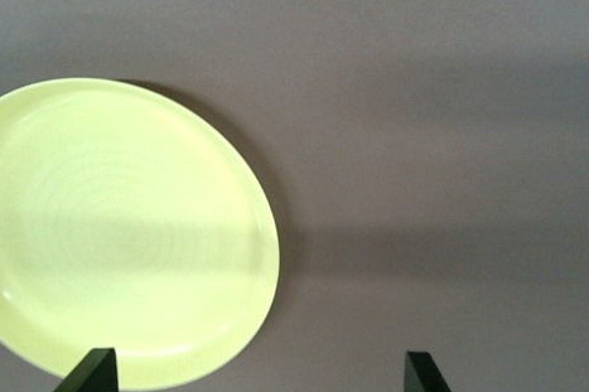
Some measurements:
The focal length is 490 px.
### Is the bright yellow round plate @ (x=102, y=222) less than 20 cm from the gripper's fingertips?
Yes

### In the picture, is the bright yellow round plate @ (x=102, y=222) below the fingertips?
No

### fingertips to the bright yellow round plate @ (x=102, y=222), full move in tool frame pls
Left 9.7 cm, then up 2.7 cm, then forward 11.1 cm

